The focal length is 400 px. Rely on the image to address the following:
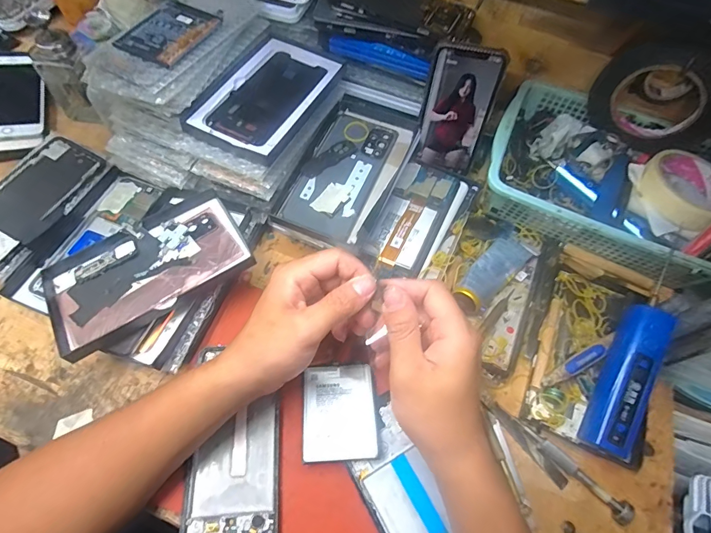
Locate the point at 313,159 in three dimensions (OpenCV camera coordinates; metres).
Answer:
(-0.045, -0.114, 0.426)

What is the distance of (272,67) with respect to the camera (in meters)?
0.436

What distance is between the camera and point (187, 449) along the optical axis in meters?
0.298

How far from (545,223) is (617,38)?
203mm

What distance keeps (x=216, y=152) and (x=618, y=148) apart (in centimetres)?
44.2

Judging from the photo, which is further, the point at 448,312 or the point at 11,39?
the point at 11,39

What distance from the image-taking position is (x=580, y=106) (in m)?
0.484

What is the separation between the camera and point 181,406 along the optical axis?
0.924 ft

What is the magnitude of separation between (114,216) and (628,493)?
56.2 cm

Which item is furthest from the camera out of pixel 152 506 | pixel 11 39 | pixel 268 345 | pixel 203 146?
pixel 11 39

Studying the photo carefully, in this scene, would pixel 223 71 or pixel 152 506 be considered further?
pixel 223 71

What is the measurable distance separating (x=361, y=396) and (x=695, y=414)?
401 mm

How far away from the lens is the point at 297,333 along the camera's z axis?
273 millimetres

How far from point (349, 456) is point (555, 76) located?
0.475 meters

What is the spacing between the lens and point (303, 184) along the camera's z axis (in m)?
0.413

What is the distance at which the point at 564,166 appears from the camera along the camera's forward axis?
46.5 cm

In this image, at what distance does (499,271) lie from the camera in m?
0.430

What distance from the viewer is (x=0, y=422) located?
33.6 cm

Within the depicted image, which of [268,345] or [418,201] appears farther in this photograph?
[418,201]

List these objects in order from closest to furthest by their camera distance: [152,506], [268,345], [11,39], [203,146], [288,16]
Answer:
[268,345], [152,506], [203,146], [288,16], [11,39]

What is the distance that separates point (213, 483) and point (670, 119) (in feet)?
1.933

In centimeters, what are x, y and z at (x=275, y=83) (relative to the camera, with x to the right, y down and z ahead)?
(-8.4, -19.3, 42.1)

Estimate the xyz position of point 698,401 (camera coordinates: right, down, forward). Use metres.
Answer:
(0.414, 0.163, 0.494)
